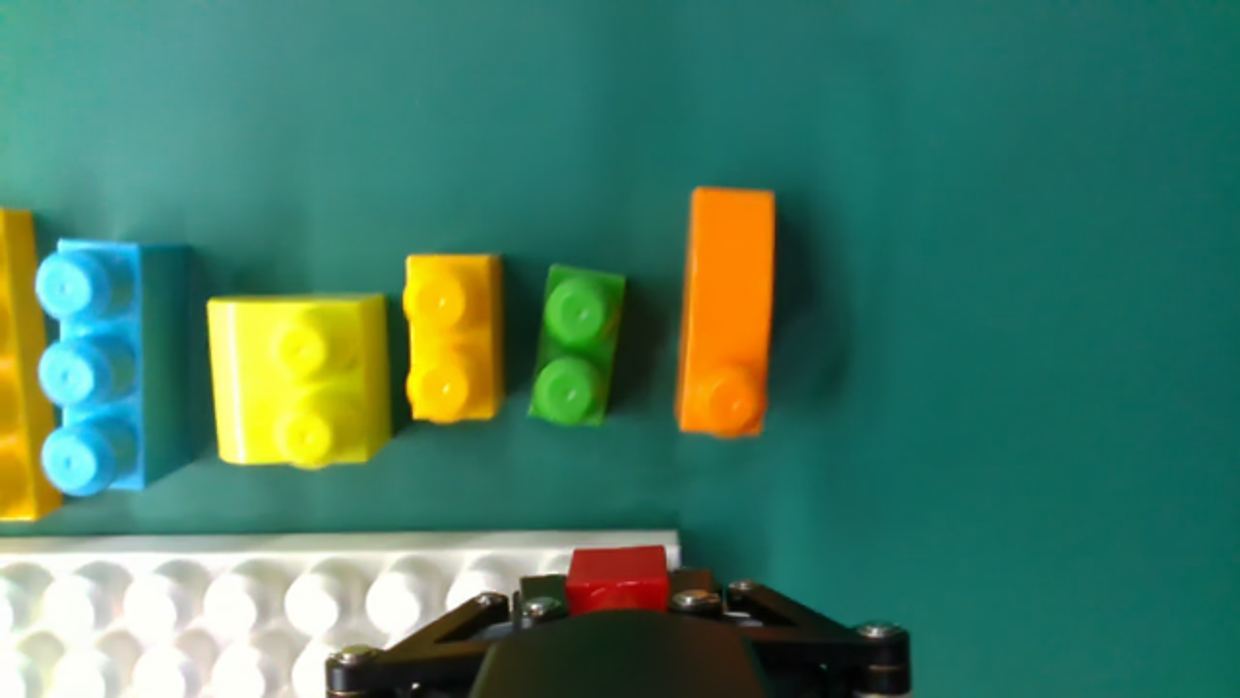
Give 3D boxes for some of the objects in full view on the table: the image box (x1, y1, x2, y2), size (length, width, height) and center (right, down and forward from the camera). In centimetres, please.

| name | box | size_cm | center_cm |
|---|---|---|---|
| yellow toy block | [403, 256, 504, 423] | [6.0, 3.3, 5.9] | [-6.2, -0.6, 34.4] |
| blue toy block | [35, 240, 203, 496] | [9.2, 3.2, 6.1] | [-19.1, 0.5, 34.4] |
| yellow toy block | [207, 295, 391, 469] | [6.4, 6.2, 5.9] | [-12.5, 1.1, 34.6] |
| orange toy block | [676, 188, 775, 438] | [9.0, 3.4, 5.7] | [4.1, -1.7, 34.5] |
| green toy block | [529, 266, 626, 425] | [5.9, 3.1, 4.0] | [-1.7, -0.3, 35.5] |

